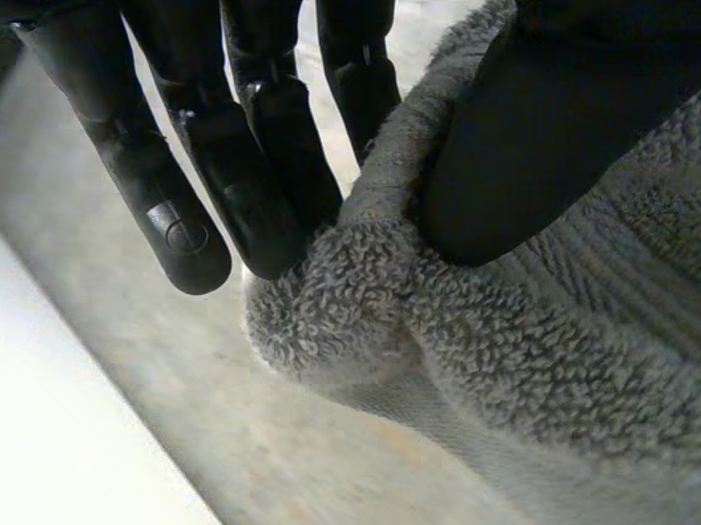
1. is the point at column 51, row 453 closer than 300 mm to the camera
No
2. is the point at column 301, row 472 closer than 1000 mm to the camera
Yes
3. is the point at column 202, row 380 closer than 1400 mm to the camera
Yes
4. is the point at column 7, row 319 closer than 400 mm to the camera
No
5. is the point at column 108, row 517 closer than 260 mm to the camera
No
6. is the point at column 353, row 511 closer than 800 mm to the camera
Yes
